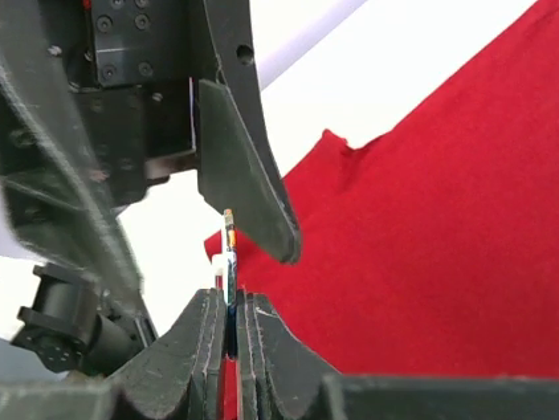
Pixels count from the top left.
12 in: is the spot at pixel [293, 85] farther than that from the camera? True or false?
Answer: True.
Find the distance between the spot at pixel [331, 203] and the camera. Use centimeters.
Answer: 56.5 cm.
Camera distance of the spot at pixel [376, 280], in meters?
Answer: 0.487 m.
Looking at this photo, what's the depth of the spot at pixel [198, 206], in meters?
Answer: 0.677 m.
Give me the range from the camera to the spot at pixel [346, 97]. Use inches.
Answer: 26.2 in.
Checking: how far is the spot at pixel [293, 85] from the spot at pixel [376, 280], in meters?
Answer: 0.353 m.
